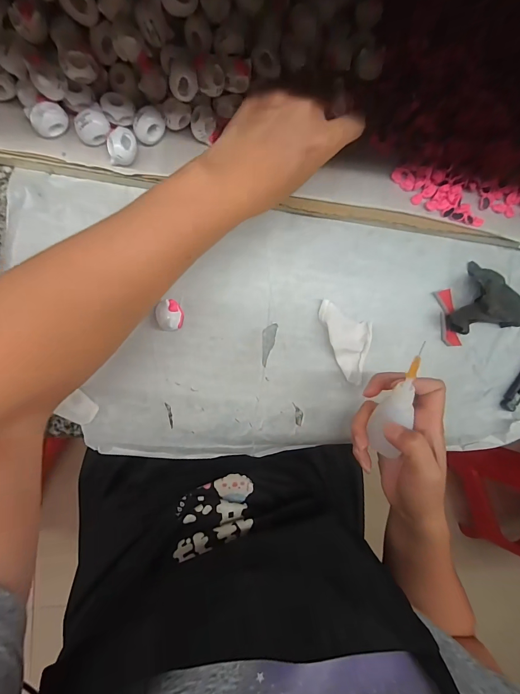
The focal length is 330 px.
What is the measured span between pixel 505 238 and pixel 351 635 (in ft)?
1.214

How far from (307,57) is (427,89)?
11.2 centimetres

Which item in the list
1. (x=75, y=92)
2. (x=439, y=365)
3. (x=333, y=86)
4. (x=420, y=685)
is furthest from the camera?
(x=439, y=365)

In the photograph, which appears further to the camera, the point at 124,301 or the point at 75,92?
the point at 75,92

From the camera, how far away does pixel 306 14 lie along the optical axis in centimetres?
29.0

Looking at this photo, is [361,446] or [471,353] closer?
[361,446]

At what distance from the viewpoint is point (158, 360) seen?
0.293 metres

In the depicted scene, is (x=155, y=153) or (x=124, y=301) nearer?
(x=124, y=301)

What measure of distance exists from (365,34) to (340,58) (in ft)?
0.110

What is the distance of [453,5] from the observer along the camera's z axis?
325 millimetres

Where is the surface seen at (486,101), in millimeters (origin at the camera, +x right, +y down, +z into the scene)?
(213, -228, 320)

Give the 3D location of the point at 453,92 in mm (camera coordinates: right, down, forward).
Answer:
(178, -230, 312)

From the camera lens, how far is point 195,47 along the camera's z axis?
0.896 feet

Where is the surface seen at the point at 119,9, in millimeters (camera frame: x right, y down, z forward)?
(-98, -234, 253)

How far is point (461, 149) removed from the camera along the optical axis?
1.041 feet

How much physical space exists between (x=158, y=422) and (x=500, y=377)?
0.357m

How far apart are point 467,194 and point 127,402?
0.378 m

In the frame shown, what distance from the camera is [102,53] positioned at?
268 mm

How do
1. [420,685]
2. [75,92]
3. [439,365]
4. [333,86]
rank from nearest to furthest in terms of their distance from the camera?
[420,685], [75,92], [333,86], [439,365]

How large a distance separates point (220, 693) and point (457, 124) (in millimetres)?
461

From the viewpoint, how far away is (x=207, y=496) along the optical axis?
0.317 metres

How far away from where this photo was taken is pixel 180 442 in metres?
0.292

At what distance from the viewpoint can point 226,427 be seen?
299 millimetres
